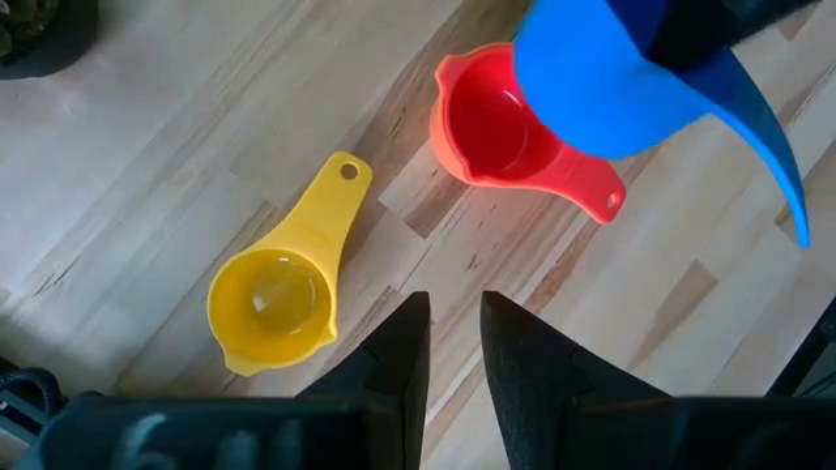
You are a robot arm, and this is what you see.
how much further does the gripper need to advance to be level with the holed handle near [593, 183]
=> 6.5 inches
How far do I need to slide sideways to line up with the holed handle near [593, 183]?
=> 3.9 inches to the right
